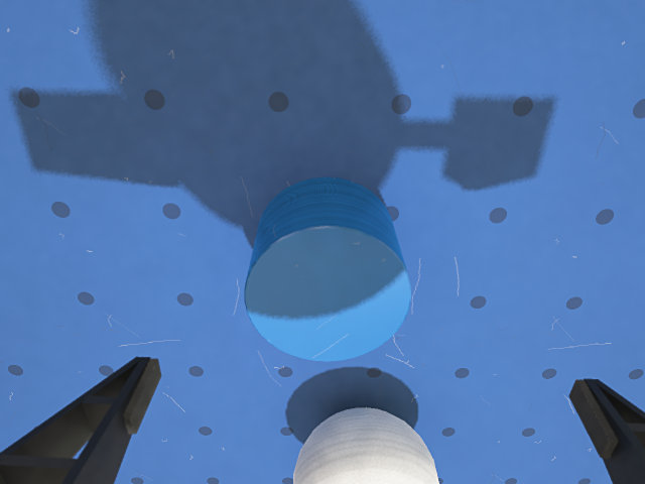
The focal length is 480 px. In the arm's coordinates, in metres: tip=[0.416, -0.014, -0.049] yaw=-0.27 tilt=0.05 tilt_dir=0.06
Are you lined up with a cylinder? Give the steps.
Cylinder: pixel (327, 271)
Going straight down, the gripper lands at: (353, 285)
Gap right in the picture ≈ -0.009 m
Gap up in the picture ≈ 0.005 m
Picture right, in the arm's axes = (cos(yaw), sin(yaw)) = (cos(-0.27), sin(-0.27)) = (0.964, -0.267)
Picture up, in the arm's axes = (-sin(yaw), cos(yaw)) = (0.267, 0.964)
Move = gap right × picture right + gap up × picture up = -0.009 × (0.964, -0.267) + 0.005 × (0.267, 0.964) = (-0.007, 0.007) m
Target = tip + move = (0.416, -0.014) + (-0.007, 0.007) = (0.409, -0.007) m
Length of the move = √((-0.007)² + 0.007²) = 0.010 m
Lined up (within 0.02 m)? 0.010 < 0.02, so yes
